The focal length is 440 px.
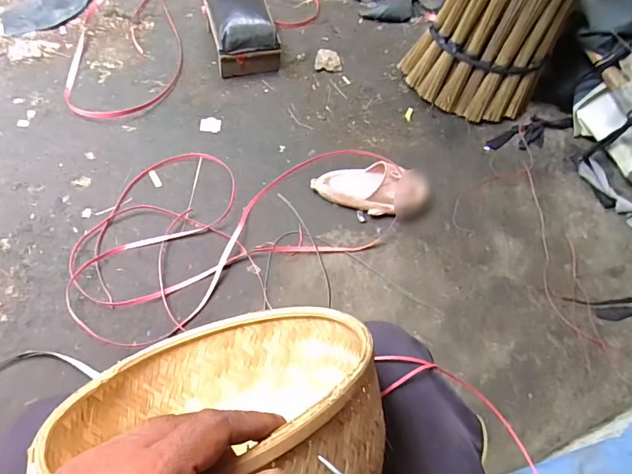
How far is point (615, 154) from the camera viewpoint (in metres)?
1.07

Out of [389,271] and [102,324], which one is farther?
[389,271]

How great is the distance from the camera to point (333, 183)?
1.06 meters

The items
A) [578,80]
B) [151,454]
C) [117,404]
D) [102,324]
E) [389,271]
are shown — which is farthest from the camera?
[578,80]

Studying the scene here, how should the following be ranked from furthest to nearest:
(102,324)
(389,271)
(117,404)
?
(389,271) > (102,324) > (117,404)

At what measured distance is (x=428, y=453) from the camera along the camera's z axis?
38.7 centimetres

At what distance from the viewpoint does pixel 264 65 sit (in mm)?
1230

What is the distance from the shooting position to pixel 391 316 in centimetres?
95.8

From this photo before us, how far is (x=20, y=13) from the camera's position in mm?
1276

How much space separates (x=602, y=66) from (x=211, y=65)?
0.96 meters

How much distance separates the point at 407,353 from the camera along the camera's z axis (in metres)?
0.44

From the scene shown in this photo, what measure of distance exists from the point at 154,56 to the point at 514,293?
44.44 inches

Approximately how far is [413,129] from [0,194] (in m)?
1.03

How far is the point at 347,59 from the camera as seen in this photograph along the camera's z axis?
130.9 cm

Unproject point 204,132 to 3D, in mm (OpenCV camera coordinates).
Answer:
(-289, -268, 1120)

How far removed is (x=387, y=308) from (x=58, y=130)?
3.007 feet

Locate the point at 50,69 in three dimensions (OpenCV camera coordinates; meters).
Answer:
(-0.738, -0.465, 1.172)

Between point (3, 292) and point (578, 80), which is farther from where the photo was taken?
point (578, 80)

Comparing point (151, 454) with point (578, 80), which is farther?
point (578, 80)

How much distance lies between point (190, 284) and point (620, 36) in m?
1.06

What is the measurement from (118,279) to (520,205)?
942 millimetres

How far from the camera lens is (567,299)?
1.01m

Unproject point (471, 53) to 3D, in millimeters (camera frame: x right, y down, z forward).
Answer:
(369, -439, 1090)
